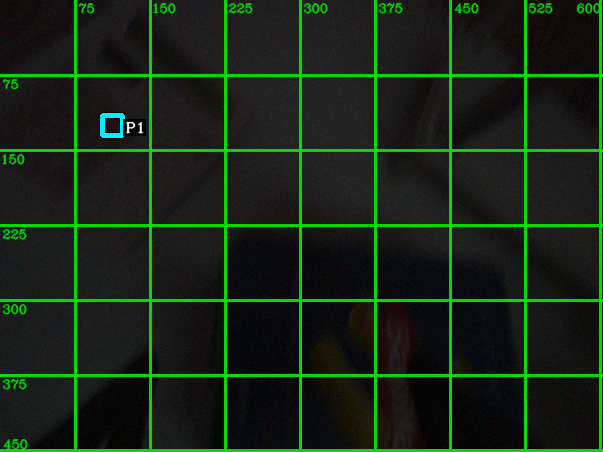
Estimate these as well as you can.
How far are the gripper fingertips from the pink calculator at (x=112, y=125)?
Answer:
roughly 7 inches
